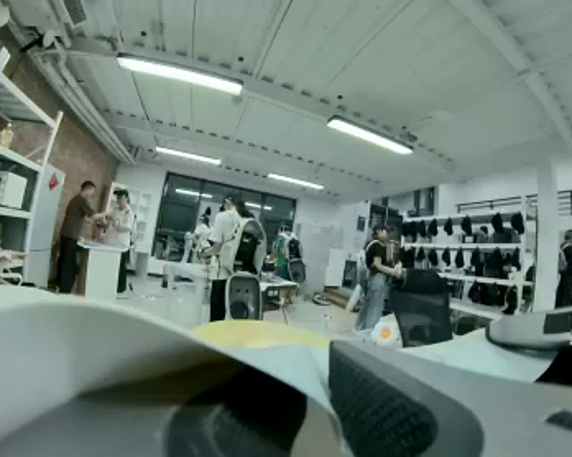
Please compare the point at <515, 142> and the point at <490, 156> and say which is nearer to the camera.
the point at <515, 142>
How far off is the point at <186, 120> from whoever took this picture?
3.79m
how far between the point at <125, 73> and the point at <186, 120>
1.31m
